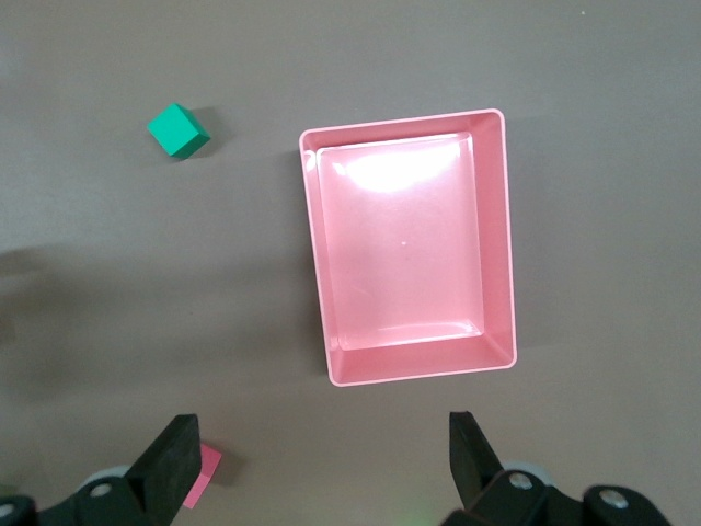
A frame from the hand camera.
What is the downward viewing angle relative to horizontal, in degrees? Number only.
81

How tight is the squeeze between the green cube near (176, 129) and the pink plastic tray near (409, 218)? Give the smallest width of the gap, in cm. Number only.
13

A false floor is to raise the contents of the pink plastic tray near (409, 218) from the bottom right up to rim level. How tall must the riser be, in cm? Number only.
9

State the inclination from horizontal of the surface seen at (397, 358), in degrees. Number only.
85

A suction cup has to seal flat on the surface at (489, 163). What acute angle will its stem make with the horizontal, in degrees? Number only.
4

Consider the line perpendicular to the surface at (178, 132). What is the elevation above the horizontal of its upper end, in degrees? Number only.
89

